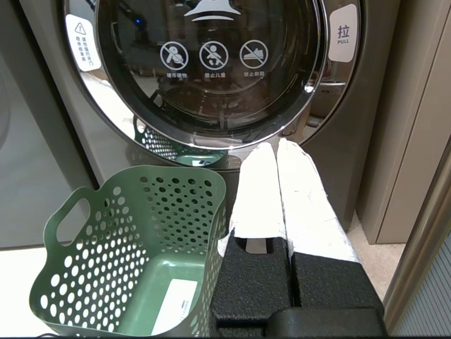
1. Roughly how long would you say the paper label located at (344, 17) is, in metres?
0.093 m
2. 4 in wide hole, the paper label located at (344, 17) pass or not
Yes
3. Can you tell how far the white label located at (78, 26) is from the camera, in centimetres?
56.7 cm
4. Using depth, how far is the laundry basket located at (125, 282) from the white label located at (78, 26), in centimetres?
56.6 cm
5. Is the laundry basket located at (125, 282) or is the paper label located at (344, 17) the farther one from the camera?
The laundry basket
